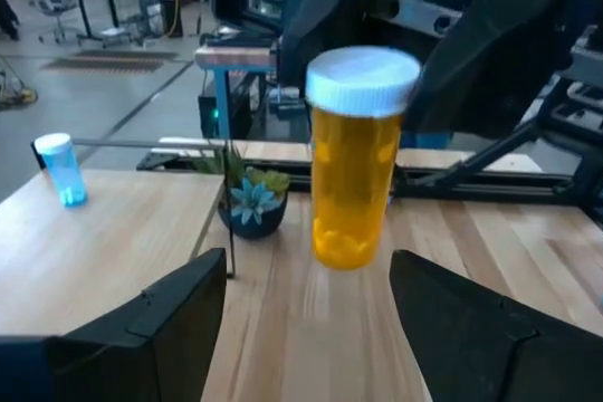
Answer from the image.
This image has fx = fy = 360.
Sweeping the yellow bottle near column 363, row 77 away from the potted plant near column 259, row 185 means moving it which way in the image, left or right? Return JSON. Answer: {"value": "right"}
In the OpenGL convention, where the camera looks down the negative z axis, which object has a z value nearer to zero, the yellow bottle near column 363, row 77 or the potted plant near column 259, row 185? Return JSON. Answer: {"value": "the yellow bottle"}
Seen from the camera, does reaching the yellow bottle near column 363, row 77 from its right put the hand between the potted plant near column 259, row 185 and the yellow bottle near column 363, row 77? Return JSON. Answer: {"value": "no"}
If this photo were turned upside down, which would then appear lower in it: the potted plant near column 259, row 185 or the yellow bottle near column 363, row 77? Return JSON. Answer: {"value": "the yellow bottle"}
